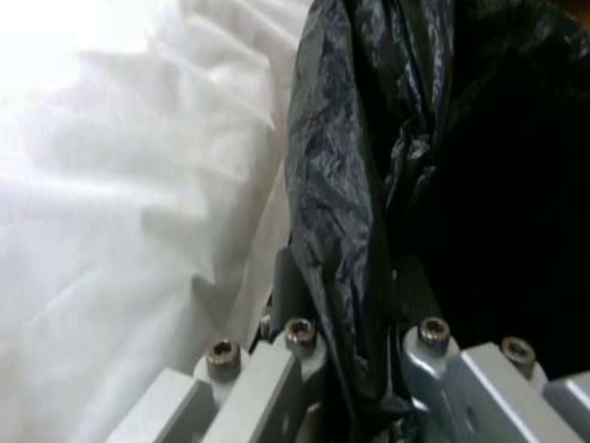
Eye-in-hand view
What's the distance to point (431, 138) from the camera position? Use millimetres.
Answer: 118 mm
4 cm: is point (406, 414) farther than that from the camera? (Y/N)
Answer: Y
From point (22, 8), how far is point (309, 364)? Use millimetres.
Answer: 239 mm
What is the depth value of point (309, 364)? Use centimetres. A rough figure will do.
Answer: 10 cm
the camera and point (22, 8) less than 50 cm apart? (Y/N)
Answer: Y
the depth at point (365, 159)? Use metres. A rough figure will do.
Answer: 0.11 m
